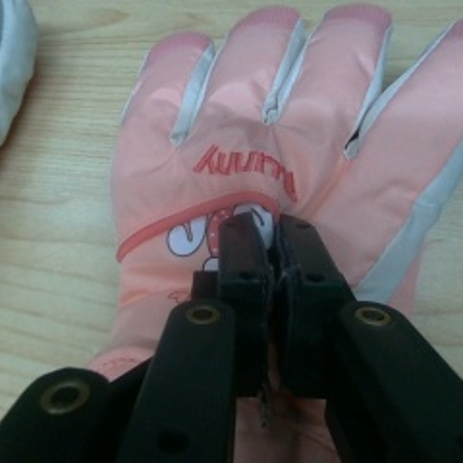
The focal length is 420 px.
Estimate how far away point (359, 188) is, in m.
0.115
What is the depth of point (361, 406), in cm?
6.2
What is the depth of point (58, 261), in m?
0.152
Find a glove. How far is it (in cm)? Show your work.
Location: (265, 130)
Edges: (113, 177), (439, 213)
Size in pixels = √((439 − 113)² + (213 − 177)²) = 328 px
Real size ≈ 9.4 cm
Distance = focal length × real size / size in pixels = 420 × 9.4 / 328 = 12.0 cm
